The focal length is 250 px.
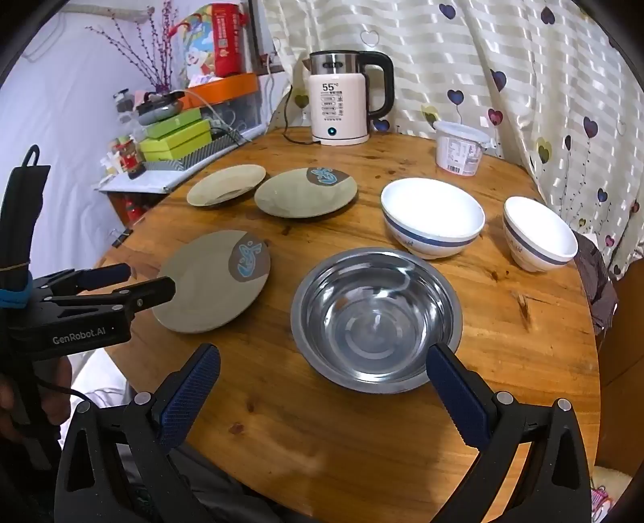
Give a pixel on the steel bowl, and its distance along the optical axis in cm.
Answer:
(376, 318), 21.2 cm

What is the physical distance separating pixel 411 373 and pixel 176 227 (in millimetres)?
393

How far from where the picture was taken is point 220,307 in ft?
0.757

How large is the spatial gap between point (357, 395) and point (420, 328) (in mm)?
77

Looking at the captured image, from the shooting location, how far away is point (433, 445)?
5.30 inches

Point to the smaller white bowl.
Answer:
(539, 233)

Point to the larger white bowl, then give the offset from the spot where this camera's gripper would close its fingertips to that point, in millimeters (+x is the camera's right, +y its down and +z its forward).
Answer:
[433,217], offset (130, -101, 135)

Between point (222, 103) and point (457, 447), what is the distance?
0.938m

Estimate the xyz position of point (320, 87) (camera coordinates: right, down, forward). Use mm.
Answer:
(-3, -411, 435)

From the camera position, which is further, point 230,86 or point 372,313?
point 230,86

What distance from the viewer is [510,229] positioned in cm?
21.3

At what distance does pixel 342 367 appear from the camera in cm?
18.1

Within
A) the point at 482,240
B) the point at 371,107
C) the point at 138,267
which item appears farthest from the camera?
the point at 371,107

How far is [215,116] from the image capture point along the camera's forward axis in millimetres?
621

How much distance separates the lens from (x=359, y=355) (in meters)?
0.191

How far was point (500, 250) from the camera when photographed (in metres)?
0.260

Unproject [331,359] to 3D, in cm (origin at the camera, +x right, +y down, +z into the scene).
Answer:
(0.8, 6.6, 18.0)

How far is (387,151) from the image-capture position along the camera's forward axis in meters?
0.491

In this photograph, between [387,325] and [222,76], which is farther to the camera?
[222,76]

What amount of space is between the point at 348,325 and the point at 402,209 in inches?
5.60
